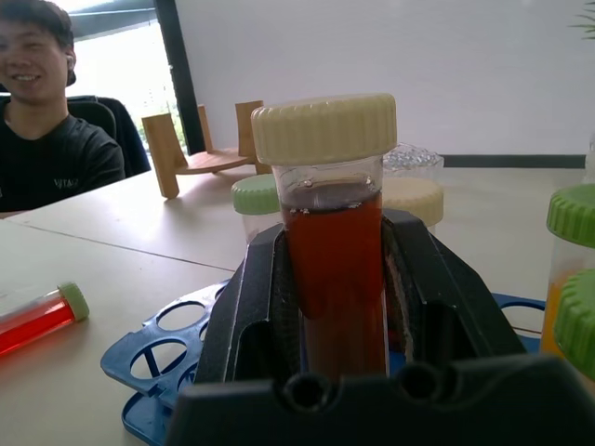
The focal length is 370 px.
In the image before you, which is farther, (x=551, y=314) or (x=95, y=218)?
(x=95, y=218)

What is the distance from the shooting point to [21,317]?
27.5 cm

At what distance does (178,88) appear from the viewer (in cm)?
97.2

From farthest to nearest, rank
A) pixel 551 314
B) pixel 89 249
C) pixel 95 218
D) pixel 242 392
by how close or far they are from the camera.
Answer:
pixel 95 218 → pixel 89 249 → pixel 551 314 → pixel 242 392

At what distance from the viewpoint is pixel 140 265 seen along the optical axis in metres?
0.384

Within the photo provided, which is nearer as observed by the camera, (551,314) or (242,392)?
(242,392)

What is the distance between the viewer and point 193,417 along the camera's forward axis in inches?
2.17

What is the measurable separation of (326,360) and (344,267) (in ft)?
0.092

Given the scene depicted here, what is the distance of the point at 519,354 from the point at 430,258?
2.2 centimetres

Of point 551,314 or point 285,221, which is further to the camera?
point 551,314

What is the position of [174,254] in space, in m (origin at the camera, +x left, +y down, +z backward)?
(0.130, 0.034, -0.402)

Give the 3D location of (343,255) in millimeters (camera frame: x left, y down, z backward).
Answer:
(-12, 7, -84)

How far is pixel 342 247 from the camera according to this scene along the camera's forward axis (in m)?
0.084

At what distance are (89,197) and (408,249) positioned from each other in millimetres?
715

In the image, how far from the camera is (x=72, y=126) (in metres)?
0.890

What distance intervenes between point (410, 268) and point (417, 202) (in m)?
0.077

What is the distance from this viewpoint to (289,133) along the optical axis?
2.91 inches

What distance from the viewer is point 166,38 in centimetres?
93.8

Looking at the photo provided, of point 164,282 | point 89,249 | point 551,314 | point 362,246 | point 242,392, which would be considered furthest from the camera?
point 89,249

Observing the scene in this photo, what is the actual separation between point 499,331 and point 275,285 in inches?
1.65

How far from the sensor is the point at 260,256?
0.271 feet

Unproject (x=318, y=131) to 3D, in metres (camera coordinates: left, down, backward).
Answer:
(-0.005, -0.018, -0.072)

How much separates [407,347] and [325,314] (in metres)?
0.025
